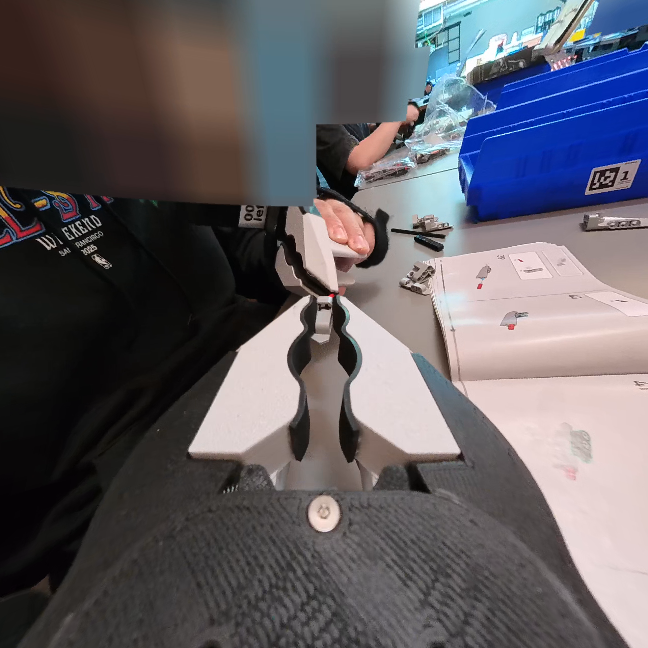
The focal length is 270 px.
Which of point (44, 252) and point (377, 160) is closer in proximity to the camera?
point (44, 252)

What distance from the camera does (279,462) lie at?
73 millimetres

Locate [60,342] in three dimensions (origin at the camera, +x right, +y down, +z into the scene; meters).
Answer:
(-0.202, 0.014, 0.208)

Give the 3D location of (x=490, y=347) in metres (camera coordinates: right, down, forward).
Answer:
(0.117, 0.016, 0.190)

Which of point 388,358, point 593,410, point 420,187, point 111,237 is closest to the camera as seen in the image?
point 388,358

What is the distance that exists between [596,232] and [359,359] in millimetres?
361

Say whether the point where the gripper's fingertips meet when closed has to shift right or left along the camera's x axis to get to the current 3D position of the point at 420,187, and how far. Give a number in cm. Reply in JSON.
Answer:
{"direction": "right", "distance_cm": 21.1}

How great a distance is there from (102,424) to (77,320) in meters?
0.087

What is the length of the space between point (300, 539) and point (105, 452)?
25.7cm

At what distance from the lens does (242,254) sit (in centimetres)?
41.9

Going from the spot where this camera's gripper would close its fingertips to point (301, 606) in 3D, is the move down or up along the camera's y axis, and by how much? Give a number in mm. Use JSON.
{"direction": "down", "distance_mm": 56}

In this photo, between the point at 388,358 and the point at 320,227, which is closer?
the point at 388,358

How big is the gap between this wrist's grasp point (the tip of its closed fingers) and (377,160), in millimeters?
853

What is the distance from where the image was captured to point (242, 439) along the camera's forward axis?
66 mm

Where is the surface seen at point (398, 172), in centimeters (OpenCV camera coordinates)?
(19.9, -40.3, 72.5)

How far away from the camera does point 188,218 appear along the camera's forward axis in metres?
0.240

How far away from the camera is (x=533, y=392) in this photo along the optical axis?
172mm

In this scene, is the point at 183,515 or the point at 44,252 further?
the point at 44,252

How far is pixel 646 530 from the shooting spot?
115 millimetres

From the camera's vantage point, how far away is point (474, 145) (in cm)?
47.5

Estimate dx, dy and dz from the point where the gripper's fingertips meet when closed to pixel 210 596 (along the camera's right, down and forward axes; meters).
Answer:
(-0.017, 0.055, -0.112)

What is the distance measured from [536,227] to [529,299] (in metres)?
0.162

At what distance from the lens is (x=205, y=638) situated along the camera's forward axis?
3.7 cm

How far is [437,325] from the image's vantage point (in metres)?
0.248

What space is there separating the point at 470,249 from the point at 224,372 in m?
0.345

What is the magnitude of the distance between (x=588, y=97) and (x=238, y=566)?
2.181ft

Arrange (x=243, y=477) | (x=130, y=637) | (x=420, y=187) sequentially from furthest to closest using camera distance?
(x=420, y=187)
(x=243, y=477)
(x=130, y=637)
